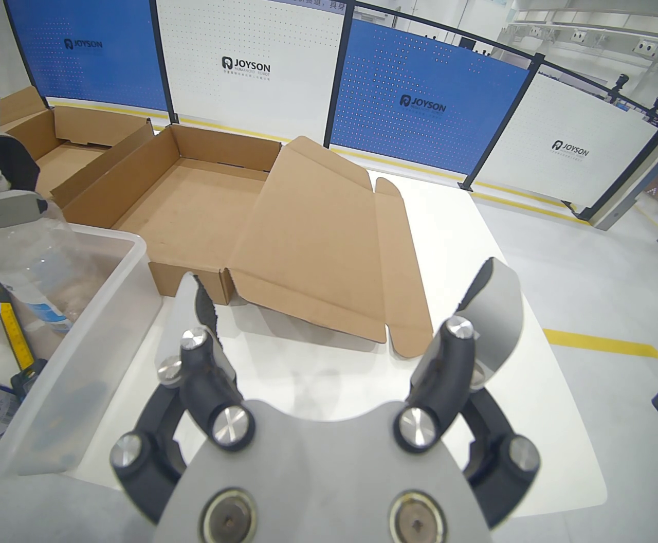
When the spot at pixel (547, 118) and the spot at pixel (581, 218) are compared by distance to the camera, the closer is the spot at pixel (547, 118).
Between the spot at pixel (440, 368) and the spot at pixel (350, 381), the object deeper in the scene is the spot at pixel (350, 381).
Measured from the camera, the spot at pixel (562, 181) sits behind the spot at pixel (383, 20) by 58 cm.
Relative to the camera, the spot at pixel (577, 361) sits at a depth of 124 cm.
The distance separating the spot at pixel (562, 181) and the spot at pixel (547, 118) is roughly 73 cm.
